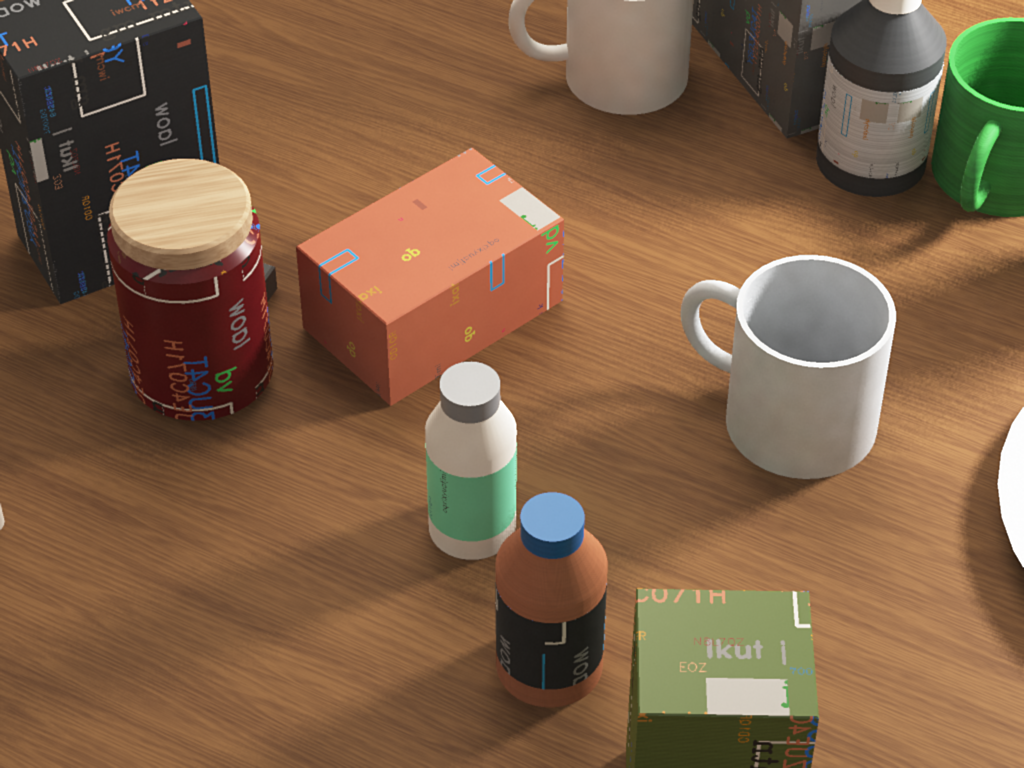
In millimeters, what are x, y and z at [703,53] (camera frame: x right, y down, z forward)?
(123, -212, 1546)

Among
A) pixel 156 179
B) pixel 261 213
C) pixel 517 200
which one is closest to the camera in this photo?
pixel 156 179

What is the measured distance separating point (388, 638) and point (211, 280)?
206 millimetres

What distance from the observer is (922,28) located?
1.386 meters

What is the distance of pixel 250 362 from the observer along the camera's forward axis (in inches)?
51.52

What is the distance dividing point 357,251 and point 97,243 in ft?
0.517

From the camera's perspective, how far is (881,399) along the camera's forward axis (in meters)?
1.294

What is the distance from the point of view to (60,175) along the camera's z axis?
132.5 cm

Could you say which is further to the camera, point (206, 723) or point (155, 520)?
point (155, 520)

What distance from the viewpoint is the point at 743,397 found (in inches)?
50.56

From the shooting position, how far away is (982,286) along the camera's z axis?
1401mm

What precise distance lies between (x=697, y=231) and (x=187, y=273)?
13.26 inches

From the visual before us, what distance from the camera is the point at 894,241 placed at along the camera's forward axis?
142.7cm

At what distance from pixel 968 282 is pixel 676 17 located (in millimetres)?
240

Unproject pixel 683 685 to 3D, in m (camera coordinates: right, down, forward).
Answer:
(0.075, 0.131, 1.049)

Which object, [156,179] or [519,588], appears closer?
[519,588]

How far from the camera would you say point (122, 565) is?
1.259m
